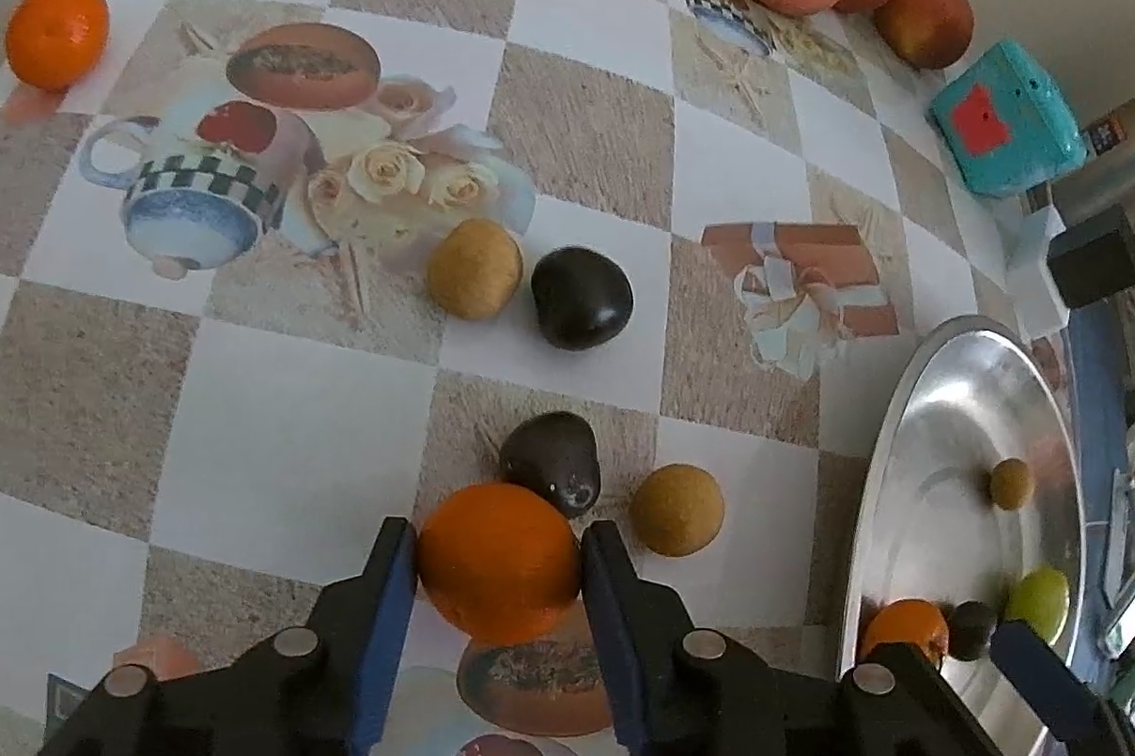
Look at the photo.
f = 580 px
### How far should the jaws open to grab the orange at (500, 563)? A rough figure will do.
The span of the orange at (500, 563) from edge to edge is 3 cm.

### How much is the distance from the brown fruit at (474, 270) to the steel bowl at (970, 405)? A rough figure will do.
The brown fruit at (474, 270) and the steel bowl at (970, 405) sit about 24 cm from each other.

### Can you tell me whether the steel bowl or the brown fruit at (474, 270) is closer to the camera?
Between the steel bowl and the brown fruit at (474, 270), the one closer to the camera is the brown fruit.

